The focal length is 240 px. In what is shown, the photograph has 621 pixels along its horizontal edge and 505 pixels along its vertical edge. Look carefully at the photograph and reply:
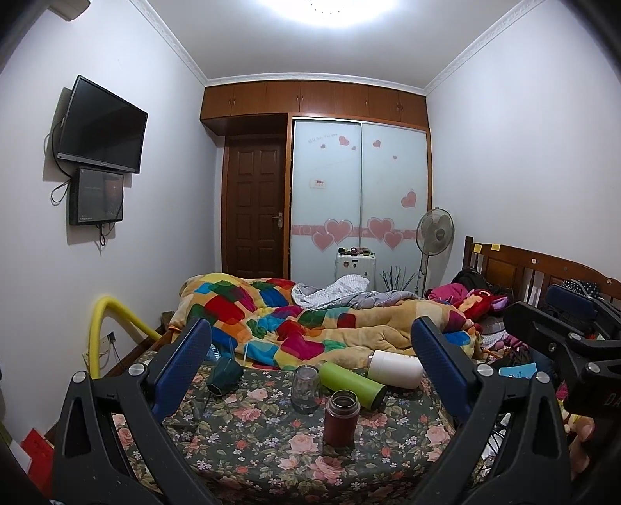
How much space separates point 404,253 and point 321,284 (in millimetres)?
957

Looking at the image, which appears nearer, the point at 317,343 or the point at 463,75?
the point at 317,343

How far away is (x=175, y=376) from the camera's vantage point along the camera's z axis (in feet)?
0.263

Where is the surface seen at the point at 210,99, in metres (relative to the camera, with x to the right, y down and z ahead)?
(-1.157, -1.749, 2.178)

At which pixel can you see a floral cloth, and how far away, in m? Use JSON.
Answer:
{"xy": [252, 440], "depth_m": 0.359}

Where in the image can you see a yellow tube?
[95,331]

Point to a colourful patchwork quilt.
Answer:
(303, 327)

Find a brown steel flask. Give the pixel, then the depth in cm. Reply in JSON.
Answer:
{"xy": [341, 418], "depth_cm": 32.7}

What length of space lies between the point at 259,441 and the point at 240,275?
2905 millimetres

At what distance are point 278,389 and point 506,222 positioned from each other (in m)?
1.663

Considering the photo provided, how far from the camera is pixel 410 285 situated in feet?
8.024

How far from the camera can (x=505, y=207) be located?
1.218 meters

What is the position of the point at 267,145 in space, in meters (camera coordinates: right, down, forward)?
(-0.563, -1.402, 2.892)

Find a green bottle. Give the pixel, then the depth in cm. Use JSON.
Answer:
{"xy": [352, 384], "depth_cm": 47.5}

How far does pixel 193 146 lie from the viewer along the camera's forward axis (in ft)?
7.191

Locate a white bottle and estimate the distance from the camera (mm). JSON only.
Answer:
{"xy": [395, 369], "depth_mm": 497}

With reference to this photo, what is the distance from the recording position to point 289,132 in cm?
225.4

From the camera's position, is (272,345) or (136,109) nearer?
(272,345)

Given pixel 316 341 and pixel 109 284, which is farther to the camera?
pixel 109 284

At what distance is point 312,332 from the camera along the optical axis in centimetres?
97.7

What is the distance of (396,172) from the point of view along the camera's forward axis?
2353mm

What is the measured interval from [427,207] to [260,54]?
94.17 inches

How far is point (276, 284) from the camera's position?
4.603 feet
